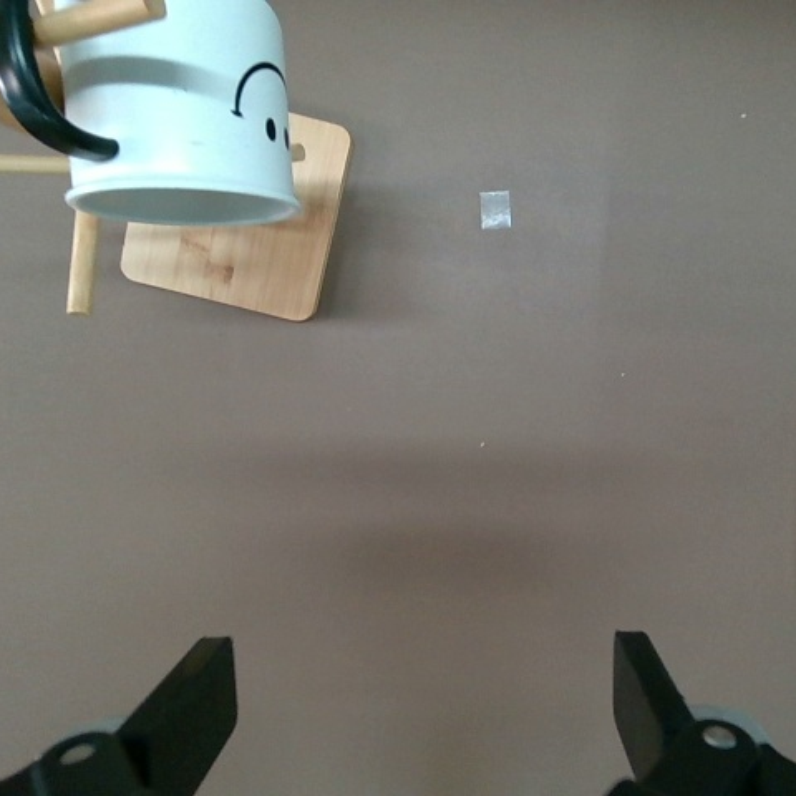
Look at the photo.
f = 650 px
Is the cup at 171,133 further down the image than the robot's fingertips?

No.

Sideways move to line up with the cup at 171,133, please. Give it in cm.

It comes to 10.3 centimetres left.

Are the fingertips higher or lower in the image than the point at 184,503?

The fingertips are lower in the image.

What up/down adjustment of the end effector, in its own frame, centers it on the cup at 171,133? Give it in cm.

Go 15.8 centimetres up.

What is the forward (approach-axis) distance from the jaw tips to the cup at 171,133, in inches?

About 3.6 inches along the axis.

